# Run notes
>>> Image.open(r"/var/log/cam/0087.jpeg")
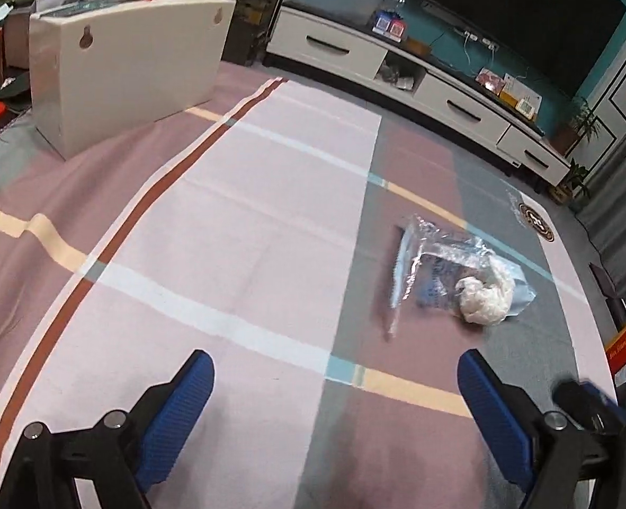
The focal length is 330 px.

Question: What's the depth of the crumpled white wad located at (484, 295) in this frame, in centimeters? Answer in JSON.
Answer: {"answer_cm": 21.0}

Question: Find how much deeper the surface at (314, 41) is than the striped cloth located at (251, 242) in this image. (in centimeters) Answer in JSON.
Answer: {"answer_cm": 122.6}

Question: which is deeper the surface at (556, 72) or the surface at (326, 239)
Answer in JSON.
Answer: {"answer": "surface at (556, 72)"}

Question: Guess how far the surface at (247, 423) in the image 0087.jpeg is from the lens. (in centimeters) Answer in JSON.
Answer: {"answer_cm": 14.2}

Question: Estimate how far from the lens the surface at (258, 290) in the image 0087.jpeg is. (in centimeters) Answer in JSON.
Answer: {"answer_cm": 19.4}

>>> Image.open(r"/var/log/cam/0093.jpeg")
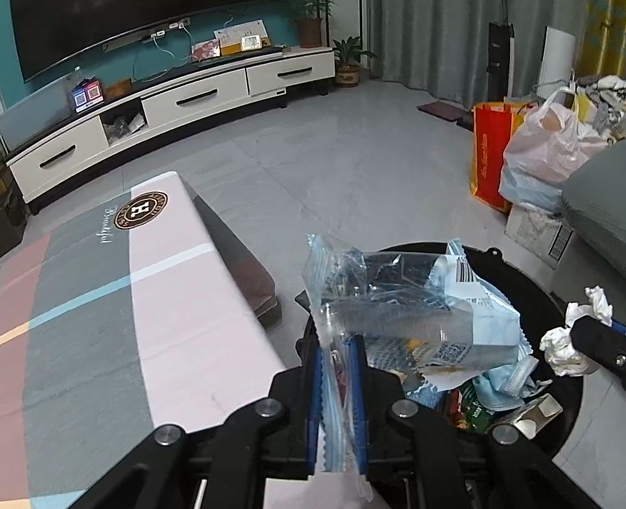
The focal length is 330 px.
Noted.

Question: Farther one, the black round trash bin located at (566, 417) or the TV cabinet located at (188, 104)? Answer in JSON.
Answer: {"answer": "TV cabinet"}

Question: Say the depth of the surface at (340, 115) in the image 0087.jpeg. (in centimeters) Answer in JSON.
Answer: {"answer_cm": 39.8}

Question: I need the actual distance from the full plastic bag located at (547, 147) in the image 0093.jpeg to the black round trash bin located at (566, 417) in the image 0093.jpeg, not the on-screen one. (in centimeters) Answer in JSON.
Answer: {"answer_cm": 72.9}

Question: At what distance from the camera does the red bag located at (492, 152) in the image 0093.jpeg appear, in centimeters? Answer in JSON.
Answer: {"answer_cm": 90.5}

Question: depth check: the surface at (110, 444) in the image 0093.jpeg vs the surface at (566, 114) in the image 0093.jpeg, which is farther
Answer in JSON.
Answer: {"answer": "surface at (566, 114) in the image 0093.jpeg"}

